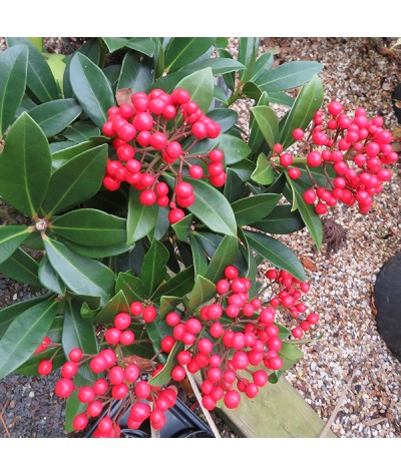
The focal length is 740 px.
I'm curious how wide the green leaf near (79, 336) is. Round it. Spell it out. two centimetres
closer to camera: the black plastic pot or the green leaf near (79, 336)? the green leaf
